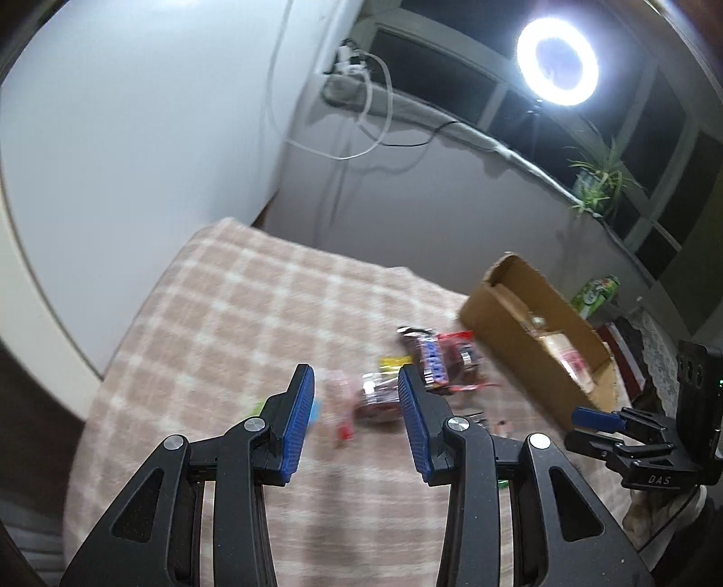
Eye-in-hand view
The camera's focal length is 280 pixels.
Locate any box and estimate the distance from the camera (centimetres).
(x=511, y=330), 27.0 centimeters
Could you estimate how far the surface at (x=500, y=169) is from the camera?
Depth: 58.4 centimeters.
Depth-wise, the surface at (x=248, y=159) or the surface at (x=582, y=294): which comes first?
The surface at (x=248, y=159) is closer to the camera.
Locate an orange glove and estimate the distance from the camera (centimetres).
I don't see any orange glove in this image.
